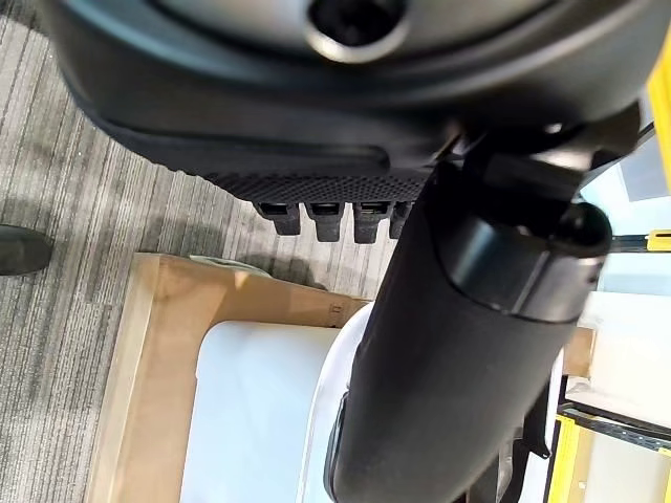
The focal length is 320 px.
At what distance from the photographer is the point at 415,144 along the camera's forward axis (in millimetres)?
57

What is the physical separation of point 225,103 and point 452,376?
7.2 centimetres

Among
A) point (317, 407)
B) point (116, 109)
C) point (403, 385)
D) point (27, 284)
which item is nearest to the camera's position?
point (116, 109)

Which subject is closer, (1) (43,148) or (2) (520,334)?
(2) (520,334)

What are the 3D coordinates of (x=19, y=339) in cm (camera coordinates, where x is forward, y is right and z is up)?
(42.1, -44.6, -10.2)

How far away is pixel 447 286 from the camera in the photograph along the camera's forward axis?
2.67 inches

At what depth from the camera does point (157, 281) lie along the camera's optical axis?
36.8 cm

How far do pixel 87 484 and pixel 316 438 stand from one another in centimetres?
52.6

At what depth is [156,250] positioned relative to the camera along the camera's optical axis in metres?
0.512

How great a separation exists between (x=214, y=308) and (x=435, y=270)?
39.2 cm

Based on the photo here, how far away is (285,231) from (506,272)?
0.105 m

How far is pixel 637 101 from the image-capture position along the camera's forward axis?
0.169 ft

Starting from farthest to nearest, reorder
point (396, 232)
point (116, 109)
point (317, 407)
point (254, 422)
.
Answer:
point (254, 422)
point (317, 407)
point (396, 232)
point (116, 109)

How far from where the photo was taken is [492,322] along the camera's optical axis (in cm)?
6.7

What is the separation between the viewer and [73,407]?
46.3 cm

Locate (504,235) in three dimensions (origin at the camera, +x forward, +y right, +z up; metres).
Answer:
(0.060, 0.028, 0.005)

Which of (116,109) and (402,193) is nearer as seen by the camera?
(116,109)

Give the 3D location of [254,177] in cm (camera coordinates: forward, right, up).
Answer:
(8.1, -2.5, 2.2)

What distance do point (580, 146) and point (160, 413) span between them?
464 millimetres

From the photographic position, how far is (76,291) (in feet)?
1.496

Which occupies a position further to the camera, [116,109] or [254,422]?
[254,422]

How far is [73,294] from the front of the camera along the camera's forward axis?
1.494ft

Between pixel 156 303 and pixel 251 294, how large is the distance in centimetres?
11.0
